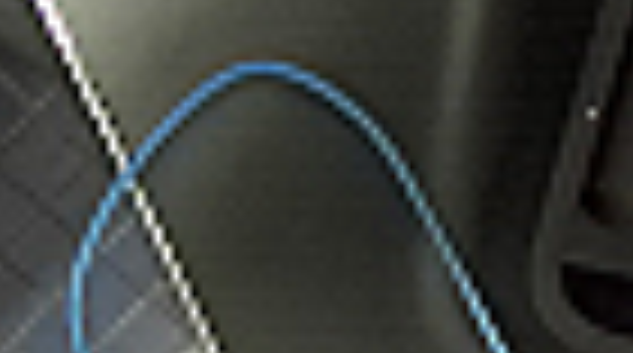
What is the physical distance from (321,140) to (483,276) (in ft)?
0.259

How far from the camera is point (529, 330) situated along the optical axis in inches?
12.19

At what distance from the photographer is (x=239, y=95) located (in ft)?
0.921

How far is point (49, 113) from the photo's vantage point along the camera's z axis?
23.14 inches

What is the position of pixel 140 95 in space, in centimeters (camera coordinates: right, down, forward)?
(-6.0, -2.7, 27.4)

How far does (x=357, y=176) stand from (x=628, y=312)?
0.126 meters

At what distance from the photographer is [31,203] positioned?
60.3 centimetres

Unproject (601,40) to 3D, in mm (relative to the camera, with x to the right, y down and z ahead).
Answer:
(89, -42, 268)

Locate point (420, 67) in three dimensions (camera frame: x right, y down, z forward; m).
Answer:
(0.036, -0.037, 0.292)

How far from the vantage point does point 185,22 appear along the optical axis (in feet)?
0.899

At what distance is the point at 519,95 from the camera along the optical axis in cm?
29.1

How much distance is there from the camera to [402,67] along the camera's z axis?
11.46 inches

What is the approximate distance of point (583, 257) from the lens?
36.2cm

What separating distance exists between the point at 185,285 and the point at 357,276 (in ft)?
0.208

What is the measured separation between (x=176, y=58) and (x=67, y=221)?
37.4cm

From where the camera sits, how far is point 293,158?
0.945 ft

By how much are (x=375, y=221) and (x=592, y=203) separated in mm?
74

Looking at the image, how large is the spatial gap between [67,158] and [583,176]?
425mm
